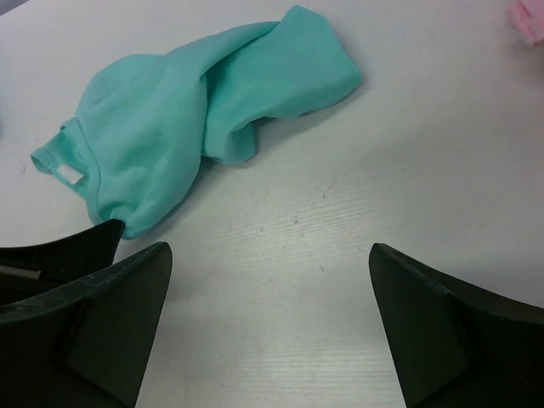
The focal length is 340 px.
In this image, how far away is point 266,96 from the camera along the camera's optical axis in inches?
12.04

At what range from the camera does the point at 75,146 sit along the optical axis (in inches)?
15.31

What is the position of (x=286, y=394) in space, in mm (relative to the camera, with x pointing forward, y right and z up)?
(305, 15, -177)

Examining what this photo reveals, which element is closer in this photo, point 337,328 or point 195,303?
point 337,328

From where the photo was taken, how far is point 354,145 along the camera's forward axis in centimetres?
31.6

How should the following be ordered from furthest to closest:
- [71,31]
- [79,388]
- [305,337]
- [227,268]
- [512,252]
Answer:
[71,31] > [227,268] > [305,337] > [512,252] > [79,388]

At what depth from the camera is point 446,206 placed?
0.28 metres

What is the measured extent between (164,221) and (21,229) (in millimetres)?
243

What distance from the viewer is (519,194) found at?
10.38 inches

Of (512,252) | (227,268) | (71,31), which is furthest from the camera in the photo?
(71,31)

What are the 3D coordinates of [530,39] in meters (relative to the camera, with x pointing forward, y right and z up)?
(0.230, 0.180, 0.113)

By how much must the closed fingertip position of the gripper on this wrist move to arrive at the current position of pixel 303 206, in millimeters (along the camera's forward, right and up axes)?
(176, 35, 16)

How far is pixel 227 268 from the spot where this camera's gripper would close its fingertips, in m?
0.20

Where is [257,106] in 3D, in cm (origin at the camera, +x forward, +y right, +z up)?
(30.6, -1.2, 8.8)

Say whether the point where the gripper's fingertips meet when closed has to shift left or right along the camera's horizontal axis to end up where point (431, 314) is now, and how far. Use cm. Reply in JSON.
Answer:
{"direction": "right", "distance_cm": 4.6}

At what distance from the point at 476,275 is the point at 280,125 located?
8.80 inches

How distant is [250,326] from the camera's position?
0.33 metres

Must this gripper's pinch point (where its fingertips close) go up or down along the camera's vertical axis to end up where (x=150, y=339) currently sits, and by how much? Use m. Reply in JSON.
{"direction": "down", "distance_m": 0.034}

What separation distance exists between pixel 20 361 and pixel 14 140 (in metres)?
0.57

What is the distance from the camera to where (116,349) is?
9.9cm

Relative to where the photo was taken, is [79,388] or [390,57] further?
[390,57]

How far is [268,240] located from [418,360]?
0.24 meters

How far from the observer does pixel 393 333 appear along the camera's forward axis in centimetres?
11.9

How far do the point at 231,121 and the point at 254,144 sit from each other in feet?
0.16

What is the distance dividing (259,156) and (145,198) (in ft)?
0.41

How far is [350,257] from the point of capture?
30.2 cm

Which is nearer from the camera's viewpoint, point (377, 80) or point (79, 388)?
point (79, 388)
